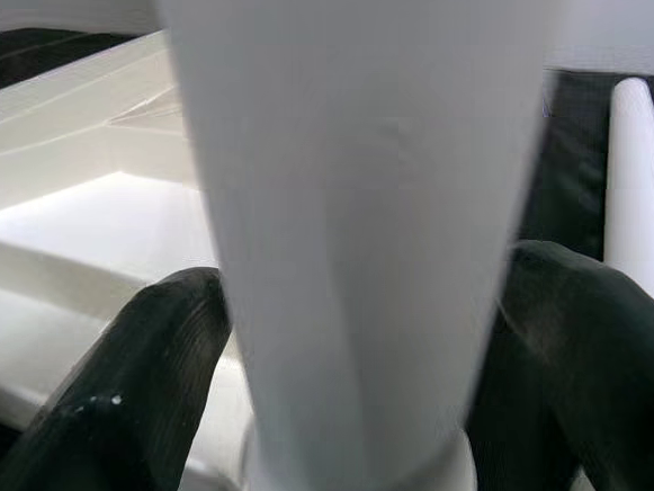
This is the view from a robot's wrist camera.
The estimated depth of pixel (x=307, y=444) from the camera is 7.9 centimeters.
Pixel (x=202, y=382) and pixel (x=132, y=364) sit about 1.7 centimeters from each other.
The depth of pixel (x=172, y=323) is 7.1 centimeters.
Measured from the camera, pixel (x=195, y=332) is 7.5 centimeters away.
